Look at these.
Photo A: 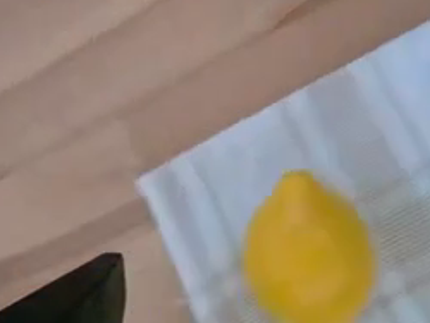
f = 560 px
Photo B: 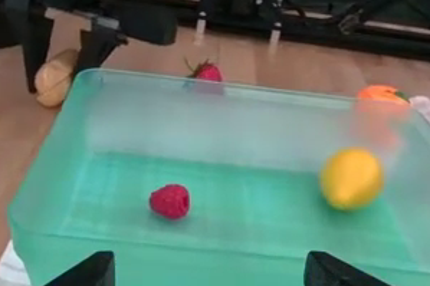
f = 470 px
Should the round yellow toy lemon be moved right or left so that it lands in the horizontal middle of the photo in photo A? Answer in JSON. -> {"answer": "left"}
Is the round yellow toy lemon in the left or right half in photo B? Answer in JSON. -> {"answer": "right"}
